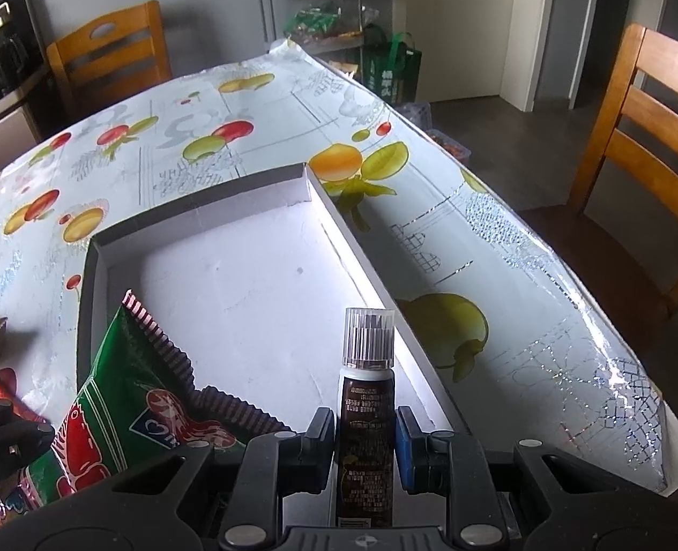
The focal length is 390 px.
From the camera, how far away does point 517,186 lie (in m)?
1.570

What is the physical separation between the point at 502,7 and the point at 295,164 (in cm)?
221.5

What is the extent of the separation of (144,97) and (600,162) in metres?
0.937

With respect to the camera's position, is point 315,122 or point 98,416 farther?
point 315,122

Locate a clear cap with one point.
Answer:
(369, 339)

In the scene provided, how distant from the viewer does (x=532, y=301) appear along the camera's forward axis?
235 mm

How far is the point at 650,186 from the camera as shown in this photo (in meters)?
0.632

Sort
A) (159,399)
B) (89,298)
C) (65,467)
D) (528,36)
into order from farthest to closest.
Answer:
(528,36) > (89,298) > (159,399) > (65,467)

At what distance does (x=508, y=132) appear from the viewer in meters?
1.890

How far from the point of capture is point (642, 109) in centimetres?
58.7

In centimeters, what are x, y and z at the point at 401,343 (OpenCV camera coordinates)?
(3.5, 3.8, 21.7)

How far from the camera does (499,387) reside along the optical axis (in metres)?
0.214

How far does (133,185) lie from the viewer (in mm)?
408

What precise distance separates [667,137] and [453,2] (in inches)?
61.46

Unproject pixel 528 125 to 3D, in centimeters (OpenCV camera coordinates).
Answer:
(103.8, -87.2, 195.7)

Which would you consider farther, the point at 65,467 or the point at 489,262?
the point at 489,262

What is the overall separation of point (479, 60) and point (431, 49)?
1.171 ft

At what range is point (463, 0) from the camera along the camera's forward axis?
1649mm
